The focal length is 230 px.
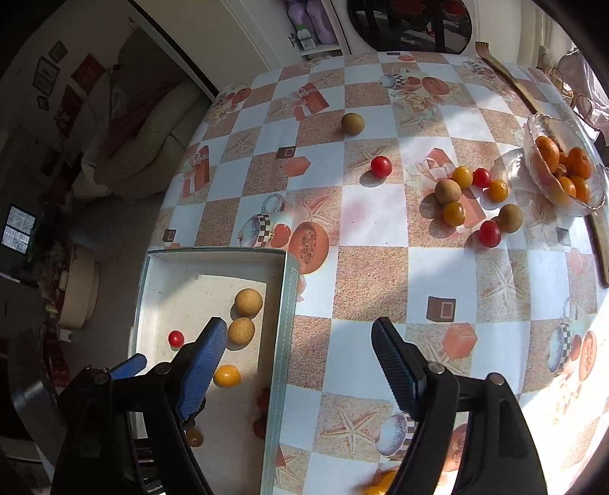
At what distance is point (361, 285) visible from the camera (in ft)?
0.640

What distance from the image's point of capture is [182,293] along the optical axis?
26.6cm

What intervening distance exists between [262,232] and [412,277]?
159 mm

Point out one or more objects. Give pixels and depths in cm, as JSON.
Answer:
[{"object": "lone brown fruit", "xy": [352, 123], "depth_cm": 22.7}, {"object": "red tomato", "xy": [381, 166], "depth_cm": 20.3}]

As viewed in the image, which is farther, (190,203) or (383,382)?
(190,203)

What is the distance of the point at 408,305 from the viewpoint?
0.175 meters

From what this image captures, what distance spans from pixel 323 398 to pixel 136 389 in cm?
16.1

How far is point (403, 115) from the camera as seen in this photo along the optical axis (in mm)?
227

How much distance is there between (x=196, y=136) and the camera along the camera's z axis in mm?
369

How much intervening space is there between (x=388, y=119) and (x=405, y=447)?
0.346 meters

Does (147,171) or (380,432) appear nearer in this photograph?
(380,432)

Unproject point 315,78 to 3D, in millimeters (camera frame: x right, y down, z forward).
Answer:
(29, -311, 311)

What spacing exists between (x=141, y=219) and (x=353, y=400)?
1.748 m

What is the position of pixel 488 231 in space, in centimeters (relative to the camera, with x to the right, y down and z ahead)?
(15.9, -2.4, 14.7)

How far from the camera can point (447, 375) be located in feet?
0.204

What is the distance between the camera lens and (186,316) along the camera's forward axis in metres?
0.252

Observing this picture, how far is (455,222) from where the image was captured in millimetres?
165

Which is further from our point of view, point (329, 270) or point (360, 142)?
point (360, 142)
